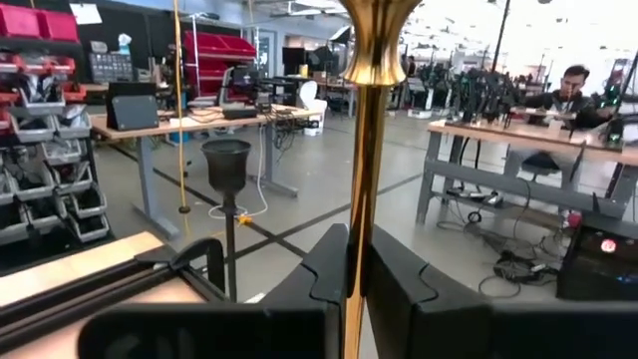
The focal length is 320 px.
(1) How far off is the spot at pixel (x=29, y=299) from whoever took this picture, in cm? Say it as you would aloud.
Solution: forty-five centimetres
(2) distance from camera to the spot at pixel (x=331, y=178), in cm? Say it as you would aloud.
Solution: three hundred fifty-five centimetres
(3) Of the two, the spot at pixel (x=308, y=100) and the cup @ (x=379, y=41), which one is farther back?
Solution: the spot at pixel (x=308, y=100)
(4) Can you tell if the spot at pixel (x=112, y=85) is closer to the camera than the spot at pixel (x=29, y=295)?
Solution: no
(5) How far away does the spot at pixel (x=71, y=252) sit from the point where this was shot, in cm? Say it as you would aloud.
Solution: one hundred eighty centimetres
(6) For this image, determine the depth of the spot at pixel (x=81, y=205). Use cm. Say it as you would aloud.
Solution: one hundred eighty-one centimetres
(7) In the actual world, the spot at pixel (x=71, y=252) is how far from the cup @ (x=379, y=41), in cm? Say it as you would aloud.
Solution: two hundred twenty-eight centimetres
